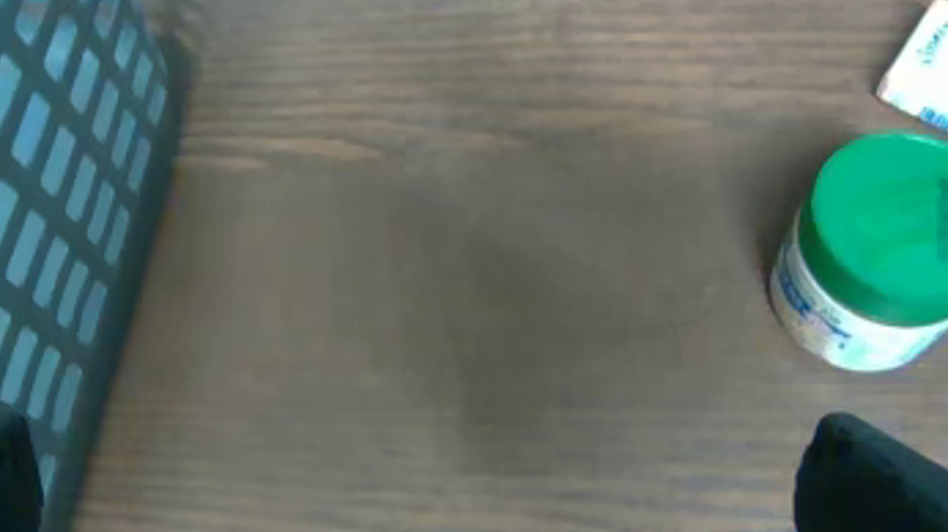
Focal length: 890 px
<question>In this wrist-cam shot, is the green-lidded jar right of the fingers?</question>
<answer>Yes.</answer>
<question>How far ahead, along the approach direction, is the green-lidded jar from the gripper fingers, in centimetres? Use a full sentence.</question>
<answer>Along where the gripper points, the separation between its tips and the green-lidded jar is 18.6cm.</answer>
